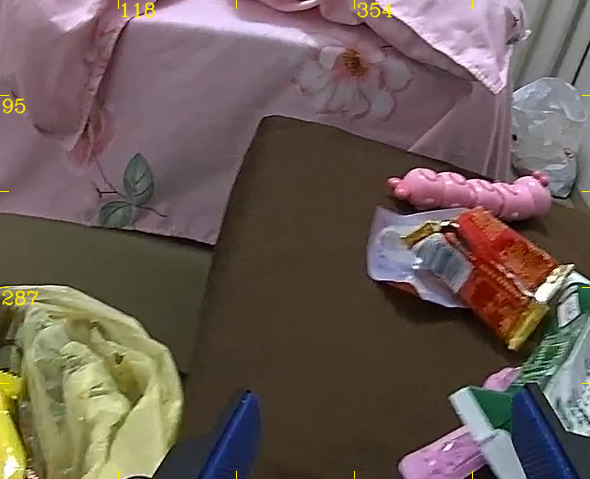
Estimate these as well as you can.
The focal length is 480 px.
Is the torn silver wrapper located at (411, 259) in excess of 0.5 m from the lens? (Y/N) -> N
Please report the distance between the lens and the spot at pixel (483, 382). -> Close to 0.204 m.
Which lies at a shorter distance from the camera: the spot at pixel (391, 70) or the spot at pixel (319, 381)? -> The spot at pixel (319, 381) is nearer.
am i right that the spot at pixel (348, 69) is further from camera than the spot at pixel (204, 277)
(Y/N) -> N
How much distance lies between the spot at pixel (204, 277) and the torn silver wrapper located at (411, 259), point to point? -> About 0.388 m apart.
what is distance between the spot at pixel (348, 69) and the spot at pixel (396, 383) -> About 0.318 m.
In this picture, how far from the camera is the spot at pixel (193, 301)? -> Maybe 0.625 m.
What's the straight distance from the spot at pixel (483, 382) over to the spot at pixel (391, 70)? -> I get 0.309 m.
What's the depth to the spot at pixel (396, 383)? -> 0.195 m, roughly.
